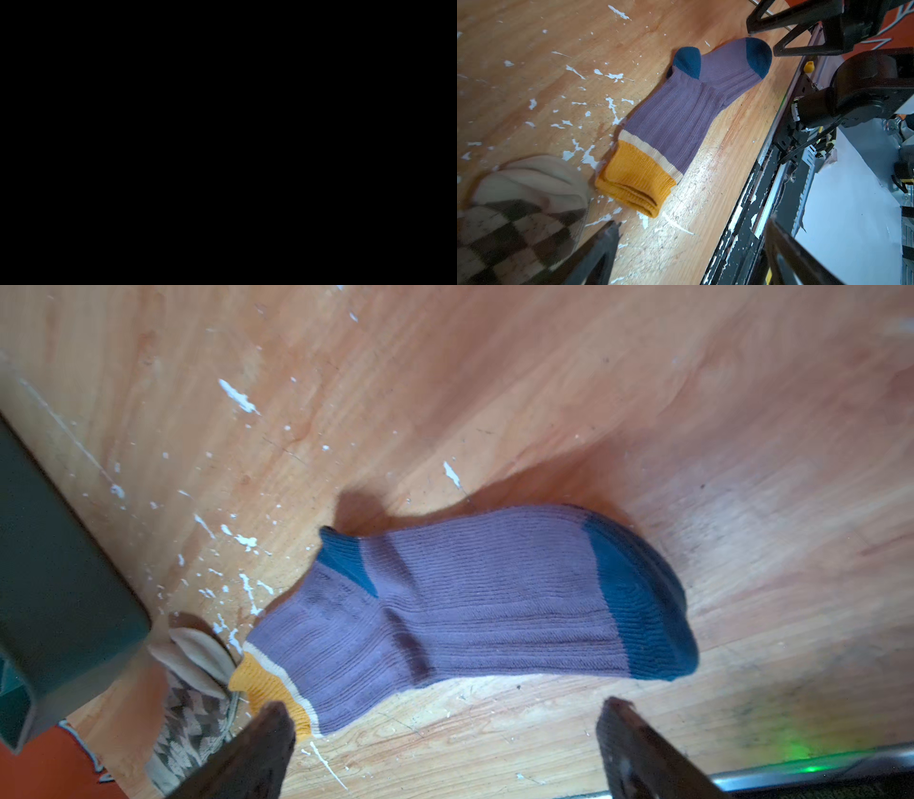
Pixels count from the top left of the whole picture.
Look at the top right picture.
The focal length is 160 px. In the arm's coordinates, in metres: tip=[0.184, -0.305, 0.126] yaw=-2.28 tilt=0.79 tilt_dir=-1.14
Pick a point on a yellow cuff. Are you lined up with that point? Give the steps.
Yellow cuff: pixel (635, 177)
Where the gripper would land if it went straight down: (655, 206)
Offset right in the picture ≈ -0.022 m
Offset up in the picture ≈ 0.029 m
Picture right, in the arm's axes = (cos(yaw), sin(yaw)) = (cos(-2.28), sin(-2.28)) = (-0.651, -0.759)
Picture up, in the arm's axes = (-sin(yaw), cos(yaw)) = (0.759, -0.651)
Move = offset right × picture right + offset up × picture up = -0.022 × (-0.651, -0.759) + 0.029 × (0.759, -0.651) = (0.036, -0.002) m
Target = tip + move = (0.184, -0.305) + (0.036, -0.002) = (0.220, -0.307) m
Distance to move = √(0.036² + (-0.002)²) = 0.036 m
Lined up (within 0.02 m)? 0.036 ≥ 0.02, so no
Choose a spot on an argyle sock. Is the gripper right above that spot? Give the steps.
Argyle sock: pixel (519, 222)
Where the gripper would land if it went straight down: (655, 206)
Offset right in the picture ≈ -0.115 m
Offset up in the picture ≈ -0.007 m
Picture right, in the arm's axes = (cos(yaw), sin(yaw)) = (cos(-2.28), sin(-2.28)) = (-0.651, -0.759)
Picture up, in the arm's axes = (-sin(yaw), cos(yaw)) = (0.759, -0.651)
Move = offset right × picture right + offset up × picture up = -0.115 × (-0.651, -0.759) + (-0.007) × (0.759, -0.651) = (0.070, 0.092) m
Target = tip + move = (0.184, -0.305) + (0.070, 0.092) = (0.254, -0.213) m
Distance to move = √(0.070² + 0.092²) = 0.116 m
Lined up (within 0.02 m)? 0.116 ≥ 0.02, so no
